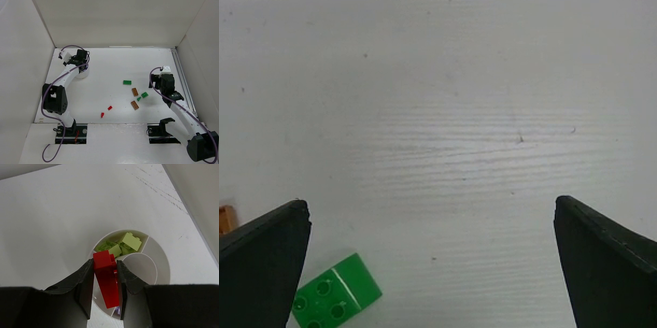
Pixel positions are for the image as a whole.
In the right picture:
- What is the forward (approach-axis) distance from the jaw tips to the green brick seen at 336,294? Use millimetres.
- approximately 15 mm
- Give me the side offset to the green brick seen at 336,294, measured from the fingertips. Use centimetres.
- 5.9 cm to the left
